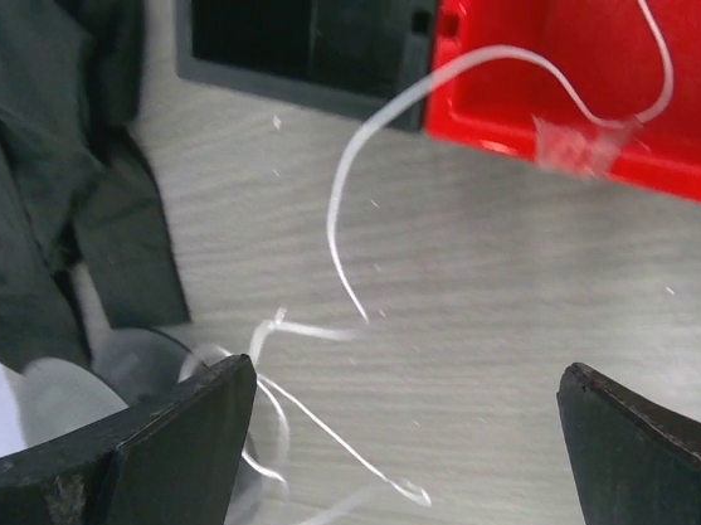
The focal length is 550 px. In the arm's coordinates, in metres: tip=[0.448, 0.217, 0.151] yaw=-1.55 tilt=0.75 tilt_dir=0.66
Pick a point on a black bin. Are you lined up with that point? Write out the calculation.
Black bin: at (326, 56)
Spot straight below the gripper: (544, 275)
Error right in the image ≈ -0.117 m
Error up in the image ≈ 0.105 m
Image right, in the arm's axes = (cos(yaw), sin(yaw)) = (cos(-1.55), sin(-1.55)) = (0.021, -1.000)
Image up, in the arm's axes = (-sin(yaw), cos(yaw)) = (1.000, 0.021)
Move = error right × image right + error up × image up = -0.117 × (0.021, -1.000) + 0.105 × (1.000, 0.021) = (0.103, 0.119) m
Goal = tip + move = (0.448, 0.217) + (0.103, 0.119) = (0.551, 0.336) m
Length of the move = √(0.103² + 0.119²) = 0.157 m
Lined up (within 0.02 m)? 0.157 ≥ 0.02, so no
